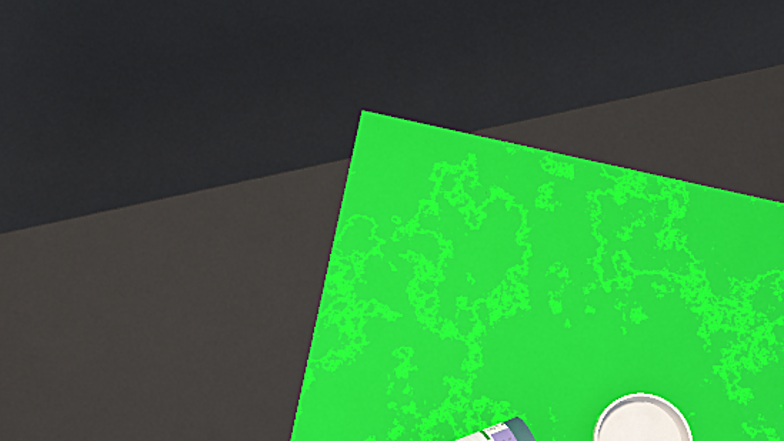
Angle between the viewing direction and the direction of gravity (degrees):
18
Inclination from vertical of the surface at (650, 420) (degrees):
90
